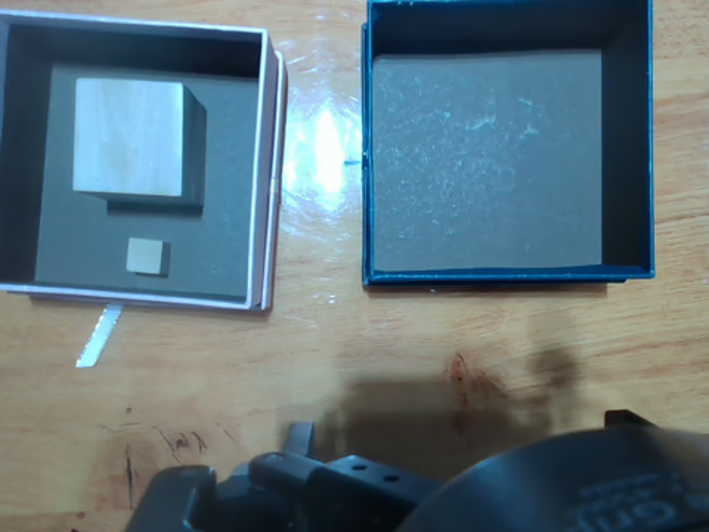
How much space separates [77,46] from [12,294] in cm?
16.0

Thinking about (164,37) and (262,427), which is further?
(262,427)

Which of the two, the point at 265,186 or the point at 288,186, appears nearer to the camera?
the point at 265,186

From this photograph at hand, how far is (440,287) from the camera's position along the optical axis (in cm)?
42.6

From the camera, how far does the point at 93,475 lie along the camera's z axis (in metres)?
0.424

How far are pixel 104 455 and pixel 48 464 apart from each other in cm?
3.6

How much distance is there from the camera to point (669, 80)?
42.7 cm

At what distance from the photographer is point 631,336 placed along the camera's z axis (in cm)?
43.0

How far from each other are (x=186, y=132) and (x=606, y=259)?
0.852 feet

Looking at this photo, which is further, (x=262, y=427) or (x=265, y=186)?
(x=262, y=427)

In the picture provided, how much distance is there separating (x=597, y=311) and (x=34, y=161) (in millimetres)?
359

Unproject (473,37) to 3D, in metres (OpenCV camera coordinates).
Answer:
(0.070, -0.134, 0.397)

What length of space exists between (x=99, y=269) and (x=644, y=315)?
345mm

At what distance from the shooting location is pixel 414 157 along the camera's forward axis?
1.373 ft

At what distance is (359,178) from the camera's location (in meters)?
0.425

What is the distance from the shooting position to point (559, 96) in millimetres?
418

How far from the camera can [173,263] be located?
1.365ft

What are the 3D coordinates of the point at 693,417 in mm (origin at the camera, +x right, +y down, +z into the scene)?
(215, 96, 430)

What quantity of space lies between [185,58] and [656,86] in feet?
0.956

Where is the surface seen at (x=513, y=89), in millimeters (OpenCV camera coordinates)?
(98, -109, 417)

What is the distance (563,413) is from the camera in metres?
0.428
